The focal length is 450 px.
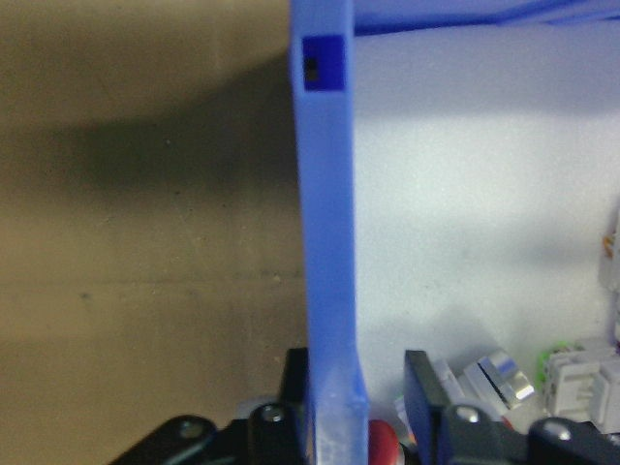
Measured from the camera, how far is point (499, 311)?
241mm

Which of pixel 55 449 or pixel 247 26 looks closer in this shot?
pixel 247 26

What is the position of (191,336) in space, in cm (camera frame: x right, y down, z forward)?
(-6.9, 5.8, 25.3)

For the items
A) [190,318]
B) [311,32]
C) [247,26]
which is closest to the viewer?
[311,32]

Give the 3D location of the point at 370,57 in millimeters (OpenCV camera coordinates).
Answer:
(26, -79, 203)

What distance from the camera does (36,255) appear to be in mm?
233

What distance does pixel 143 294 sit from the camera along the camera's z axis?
243 millimetres

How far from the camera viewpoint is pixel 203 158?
22.2 cm

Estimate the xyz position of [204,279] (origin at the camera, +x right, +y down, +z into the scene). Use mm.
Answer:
(-59, 25, 242)

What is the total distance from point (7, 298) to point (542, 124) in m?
0.29

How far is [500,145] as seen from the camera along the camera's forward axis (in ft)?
0.71

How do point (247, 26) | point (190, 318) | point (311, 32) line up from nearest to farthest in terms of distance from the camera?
point (311, 32)
point (247, 26)
point (190, 318)

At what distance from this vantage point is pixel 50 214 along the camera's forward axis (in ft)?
0.74

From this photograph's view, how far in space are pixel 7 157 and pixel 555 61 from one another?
0.26 metres

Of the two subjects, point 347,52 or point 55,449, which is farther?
point 55,449

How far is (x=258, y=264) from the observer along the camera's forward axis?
241 mm

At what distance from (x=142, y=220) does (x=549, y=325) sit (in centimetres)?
22.4

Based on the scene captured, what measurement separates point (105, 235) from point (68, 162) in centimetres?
4.0

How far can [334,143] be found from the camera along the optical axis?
87mm

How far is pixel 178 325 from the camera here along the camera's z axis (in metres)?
0.25

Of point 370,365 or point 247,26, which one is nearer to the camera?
point 247,26

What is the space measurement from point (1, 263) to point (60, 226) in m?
0.04

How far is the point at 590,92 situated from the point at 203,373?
0.815 ft
